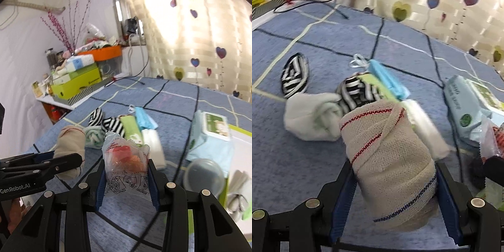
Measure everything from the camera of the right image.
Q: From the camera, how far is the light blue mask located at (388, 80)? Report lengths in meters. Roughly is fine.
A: 0.30 meters
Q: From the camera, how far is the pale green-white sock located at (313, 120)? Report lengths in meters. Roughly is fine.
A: 0.19 meters
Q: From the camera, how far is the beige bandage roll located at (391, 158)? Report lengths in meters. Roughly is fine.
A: 0.10 meters
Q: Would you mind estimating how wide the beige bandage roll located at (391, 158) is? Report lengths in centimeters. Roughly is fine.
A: 4 centimeters
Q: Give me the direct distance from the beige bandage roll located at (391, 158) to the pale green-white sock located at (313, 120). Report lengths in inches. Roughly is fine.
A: 5 inches
